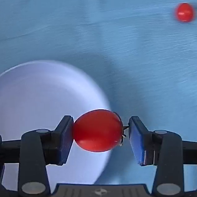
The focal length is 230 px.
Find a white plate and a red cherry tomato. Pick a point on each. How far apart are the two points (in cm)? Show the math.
White plate: at (22, 94), depth ≈ 30.7 cm
Red cherry tomato: at (98, 130), depth ≈ 13.3 cm
Offset in the image plane ≈ 11.0 cm
Depth offset = 30.7 − 13.3 = 17.4 cm
Straight-line distance = √(offset in the image plane² + depth offset²) = √(11.0² + 17.4²) = 20.6 cm
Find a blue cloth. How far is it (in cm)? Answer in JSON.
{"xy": [78, 20], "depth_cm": 36.3}
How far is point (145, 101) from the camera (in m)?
0.30
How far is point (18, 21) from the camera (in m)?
0.37
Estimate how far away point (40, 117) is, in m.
0.29
